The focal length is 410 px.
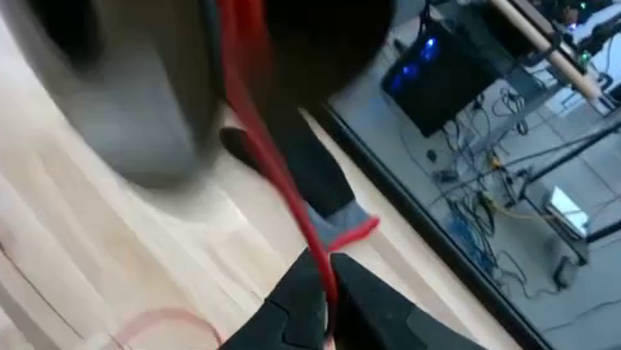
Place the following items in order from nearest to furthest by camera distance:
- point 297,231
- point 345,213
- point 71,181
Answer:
point 71,181 → point 297,231 → point 345,213

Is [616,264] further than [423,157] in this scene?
Yes

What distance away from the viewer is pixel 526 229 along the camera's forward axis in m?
2.48

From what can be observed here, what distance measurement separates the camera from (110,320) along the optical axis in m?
0.24

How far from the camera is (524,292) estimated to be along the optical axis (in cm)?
204.0

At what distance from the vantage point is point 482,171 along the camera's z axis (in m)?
2.60

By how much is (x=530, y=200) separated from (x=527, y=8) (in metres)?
1.12

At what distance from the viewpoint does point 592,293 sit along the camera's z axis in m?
2.46

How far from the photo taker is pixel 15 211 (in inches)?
9.49

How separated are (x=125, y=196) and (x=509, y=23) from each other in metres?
2.45

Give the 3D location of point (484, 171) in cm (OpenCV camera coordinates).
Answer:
(107.1, -2.0, 261.0)

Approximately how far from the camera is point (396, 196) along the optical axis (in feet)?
1.56

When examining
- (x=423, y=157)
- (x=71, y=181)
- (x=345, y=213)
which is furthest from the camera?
(x=423, y=157)

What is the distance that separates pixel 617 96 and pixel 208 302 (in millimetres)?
2919

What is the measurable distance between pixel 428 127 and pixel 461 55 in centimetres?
44.2

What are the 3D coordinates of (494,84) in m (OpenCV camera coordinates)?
(1.096, -0.537, 2.551)

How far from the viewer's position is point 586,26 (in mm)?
2326

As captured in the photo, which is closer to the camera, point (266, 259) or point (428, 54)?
point (266, 259)

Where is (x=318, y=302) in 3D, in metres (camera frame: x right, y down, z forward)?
(0.001, 0.023, 0.074)

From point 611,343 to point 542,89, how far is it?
141.1 cm

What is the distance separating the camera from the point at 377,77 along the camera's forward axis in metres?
2.62

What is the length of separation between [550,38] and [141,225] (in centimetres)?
229.0
